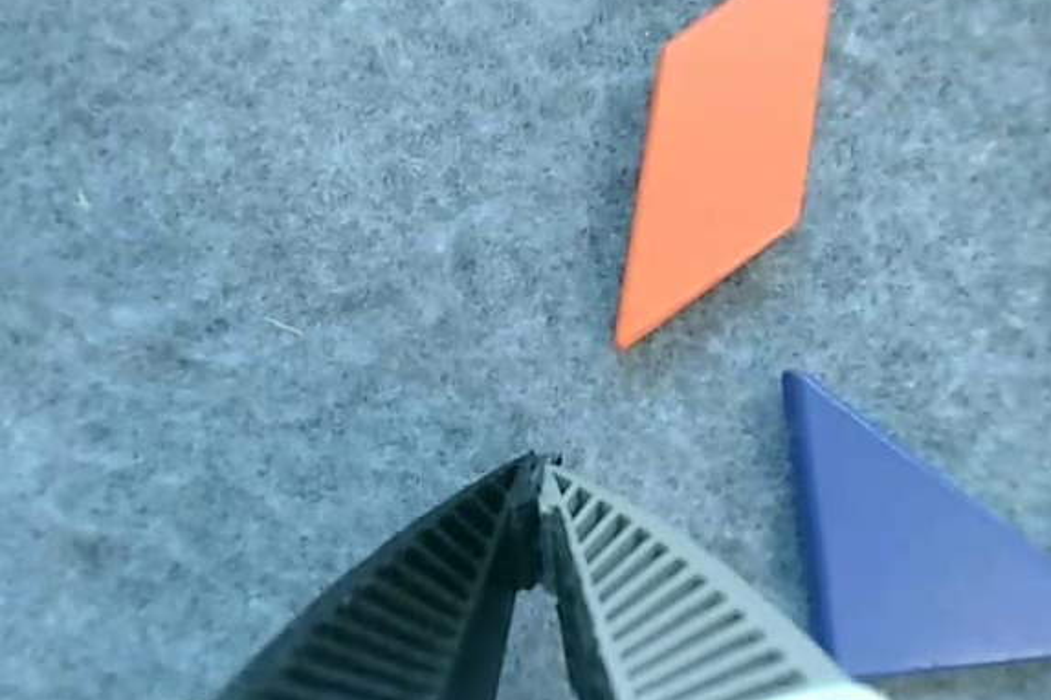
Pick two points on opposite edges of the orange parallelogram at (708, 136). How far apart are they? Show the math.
Real size: about 2.5 cm
Edge pixels: (648, 127), (809, 152)
Size in the image = sqrt((809 - 648)^2 + (152 - 127)^2) = 163 px
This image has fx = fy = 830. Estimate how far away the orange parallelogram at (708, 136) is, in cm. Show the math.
Depth = focal length * real size / size in the image = 830 * 2.5 / 163 = 12.7 cm
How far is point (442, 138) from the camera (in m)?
0.136
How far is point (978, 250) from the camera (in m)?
0.133
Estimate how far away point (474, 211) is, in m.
0.135
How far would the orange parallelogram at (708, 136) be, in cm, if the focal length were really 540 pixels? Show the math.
Depth = focal length * real size / size in the image = 540 * 2.5 / 163 = 8.3 cm
